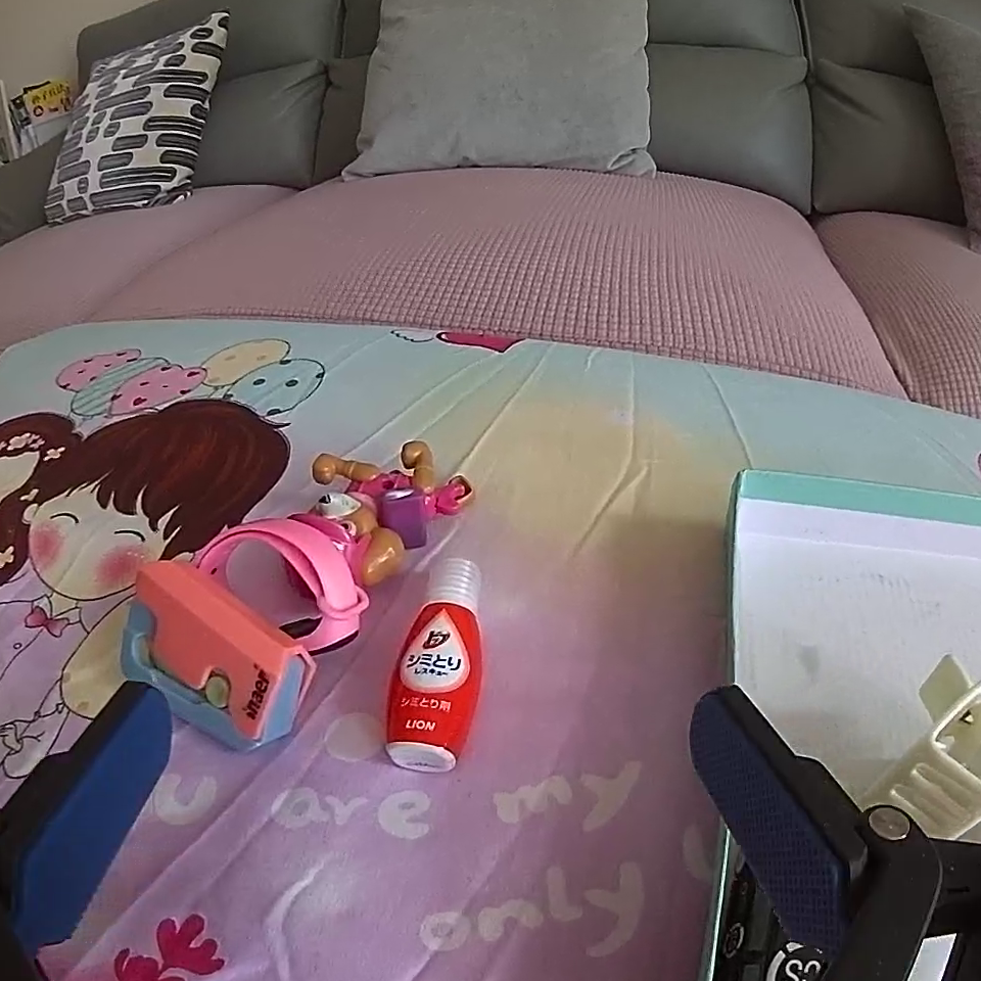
At which pixel can you see a red bottle, and how far away, in m?

(435, 666), 0.187 m

At which pixel can you see a teal-rimmed tray, and how far away, in m?

(954, 584), 0.185 m

Point to the cartoon-print cloth.

(516, 854)

